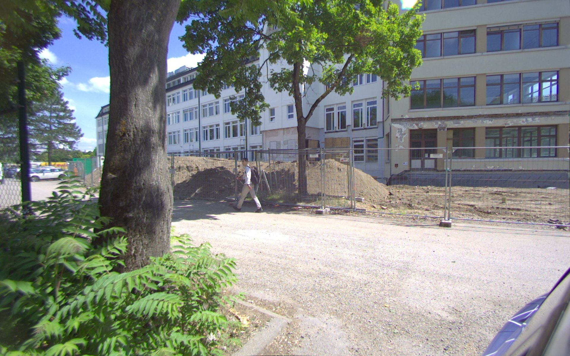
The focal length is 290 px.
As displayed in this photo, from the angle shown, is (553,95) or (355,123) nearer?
(553,95)

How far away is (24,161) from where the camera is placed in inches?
98.9

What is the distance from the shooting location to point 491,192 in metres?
15.1

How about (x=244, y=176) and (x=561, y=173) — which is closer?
(x=244, y=176)

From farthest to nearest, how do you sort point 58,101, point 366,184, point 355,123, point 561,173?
1. point 58,101
2. point 355,123
3. point 561,173
4. point 366,184

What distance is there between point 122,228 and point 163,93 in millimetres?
5578

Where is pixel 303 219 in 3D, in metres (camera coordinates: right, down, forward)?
(0.63, 1.21, 8.28)

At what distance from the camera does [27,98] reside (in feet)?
8.37

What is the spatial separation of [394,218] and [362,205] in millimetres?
1700

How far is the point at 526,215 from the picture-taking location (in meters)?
8.69

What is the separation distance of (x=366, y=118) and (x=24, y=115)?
33428 millimetres

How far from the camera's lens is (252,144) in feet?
150

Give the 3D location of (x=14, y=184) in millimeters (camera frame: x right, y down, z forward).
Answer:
(-2397, 84, 2653)

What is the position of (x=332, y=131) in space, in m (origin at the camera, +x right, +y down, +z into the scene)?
(6.33, -5.08, 36.36)

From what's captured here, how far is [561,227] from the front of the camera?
7401mm

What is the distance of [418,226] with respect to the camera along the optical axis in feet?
24.6

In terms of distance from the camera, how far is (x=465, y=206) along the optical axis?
10.9 metres

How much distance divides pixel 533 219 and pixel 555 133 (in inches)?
844

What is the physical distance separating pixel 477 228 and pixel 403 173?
1960 centimetres

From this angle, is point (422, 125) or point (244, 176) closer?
point (244, 176)

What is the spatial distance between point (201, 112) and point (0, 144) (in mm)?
54628

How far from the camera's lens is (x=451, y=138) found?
82.5ft

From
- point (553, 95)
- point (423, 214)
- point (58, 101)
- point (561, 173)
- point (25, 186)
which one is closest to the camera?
point (25, 186)
